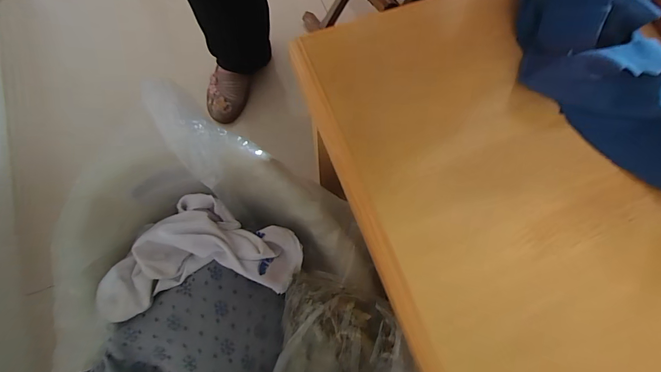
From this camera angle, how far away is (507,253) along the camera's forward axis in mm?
209

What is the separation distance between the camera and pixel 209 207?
385 millimetres

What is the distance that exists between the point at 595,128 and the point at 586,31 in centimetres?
6.4

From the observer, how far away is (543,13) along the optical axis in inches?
9.42

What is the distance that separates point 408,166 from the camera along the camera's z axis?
0.731 feet

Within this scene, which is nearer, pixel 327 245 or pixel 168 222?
pixel 168 222

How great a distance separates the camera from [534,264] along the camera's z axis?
0.21 meters

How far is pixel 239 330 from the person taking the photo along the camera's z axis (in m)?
0.36

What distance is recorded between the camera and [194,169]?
0.34 m

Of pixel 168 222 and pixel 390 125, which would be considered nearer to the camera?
pixel 390 125

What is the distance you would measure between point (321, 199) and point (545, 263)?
0.784 feet

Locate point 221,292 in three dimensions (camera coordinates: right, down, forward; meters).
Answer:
(-0.117, 0.114, 0.365)

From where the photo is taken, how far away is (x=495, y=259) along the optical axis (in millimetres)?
208

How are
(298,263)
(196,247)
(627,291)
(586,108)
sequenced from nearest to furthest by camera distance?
1. (627,291)
2. (586,108)
3. (196,247)
4. (298,263)

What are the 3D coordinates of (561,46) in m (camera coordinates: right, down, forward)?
(0.158, -0.095, 0.233)

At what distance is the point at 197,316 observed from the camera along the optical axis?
1.166 feet

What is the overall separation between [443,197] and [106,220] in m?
0.33

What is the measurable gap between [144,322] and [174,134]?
0.20 meters

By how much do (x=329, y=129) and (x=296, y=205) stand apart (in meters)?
0.17

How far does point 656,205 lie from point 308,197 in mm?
287

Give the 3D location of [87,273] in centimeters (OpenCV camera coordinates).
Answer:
(-24.6, 8.8, 34.6)

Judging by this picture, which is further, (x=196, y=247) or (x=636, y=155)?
(x=196, y=247)

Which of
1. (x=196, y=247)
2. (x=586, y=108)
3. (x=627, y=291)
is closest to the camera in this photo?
(x=627, y=291)
